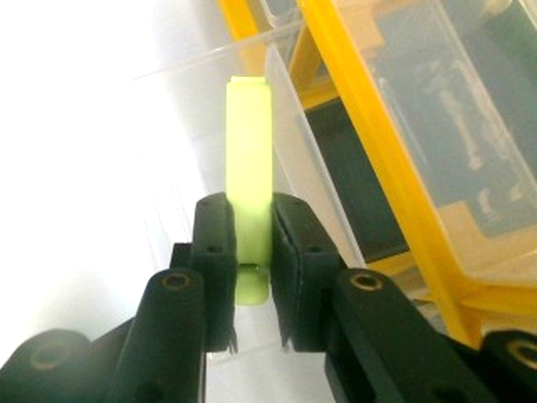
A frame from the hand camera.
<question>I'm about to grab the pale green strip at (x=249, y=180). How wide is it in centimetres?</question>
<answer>1.1 centimeters</answer>
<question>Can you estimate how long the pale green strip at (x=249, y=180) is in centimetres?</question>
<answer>5.6 centimeters</answer>
